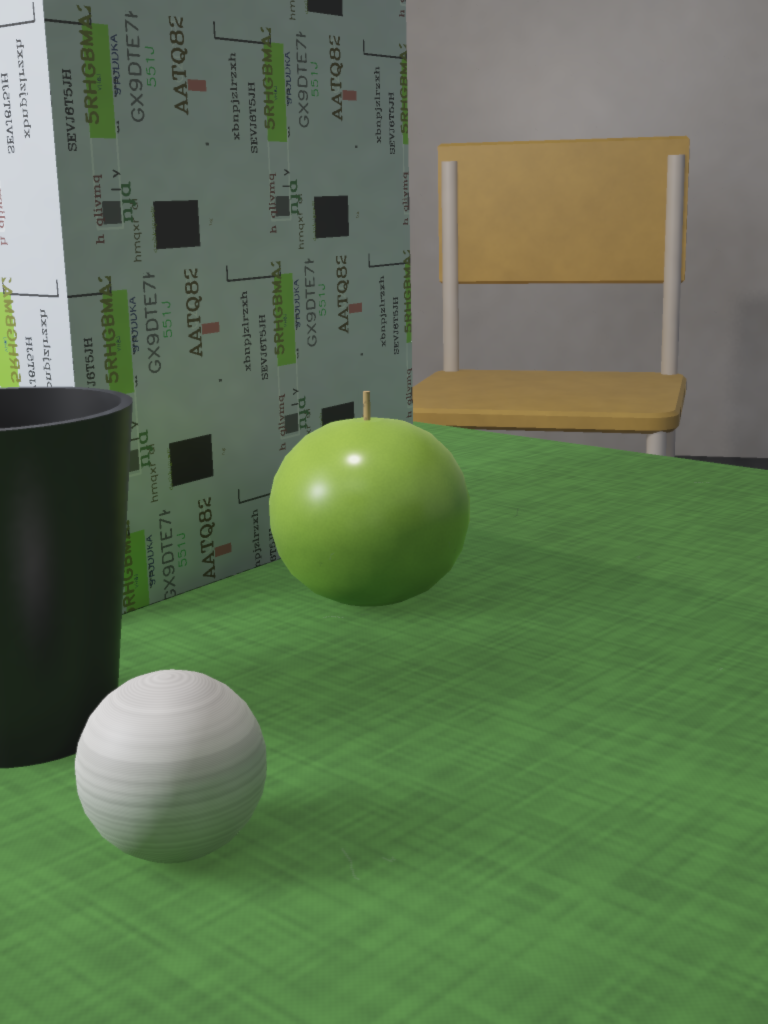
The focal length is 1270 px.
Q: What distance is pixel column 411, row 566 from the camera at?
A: 0.433 metres
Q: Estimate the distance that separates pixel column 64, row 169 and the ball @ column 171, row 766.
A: 0.226 metres
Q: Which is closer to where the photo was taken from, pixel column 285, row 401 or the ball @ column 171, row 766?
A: the ball @ column 171, row 766
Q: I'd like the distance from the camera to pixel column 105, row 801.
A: 0.270 metres
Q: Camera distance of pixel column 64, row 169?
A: 0.410 metres
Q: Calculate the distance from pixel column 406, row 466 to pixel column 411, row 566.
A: 0.034 metres
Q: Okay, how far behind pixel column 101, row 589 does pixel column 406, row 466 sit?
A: 0.093 metres
